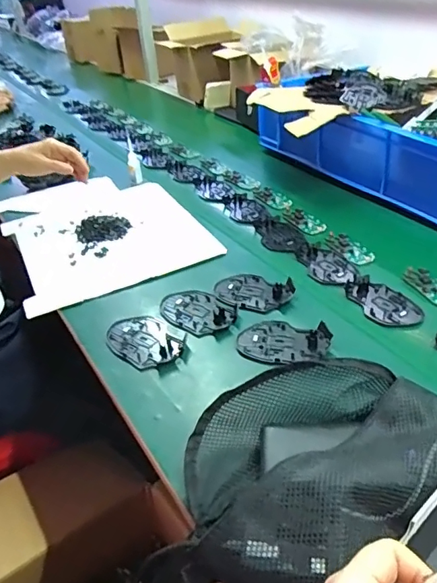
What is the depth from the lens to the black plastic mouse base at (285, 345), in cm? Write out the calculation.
Opposite edges: (236, 342), (331, 342)
Physical size across the line of sight ~ 12.0 cm
Size in pixels = 331 - 236 = 95 px
Focal length ~ 490 px
Depth = focal length * physical size / size in pixels = 490 * 12.0 / 95 = 61.9 cm
